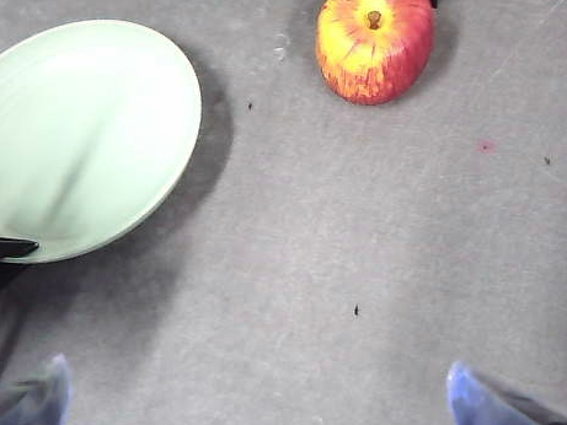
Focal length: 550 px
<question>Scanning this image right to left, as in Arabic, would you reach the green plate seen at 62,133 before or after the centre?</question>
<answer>after</answer>
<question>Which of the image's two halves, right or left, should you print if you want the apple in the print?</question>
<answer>right</answer>
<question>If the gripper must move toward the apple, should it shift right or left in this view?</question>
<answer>right</answer>
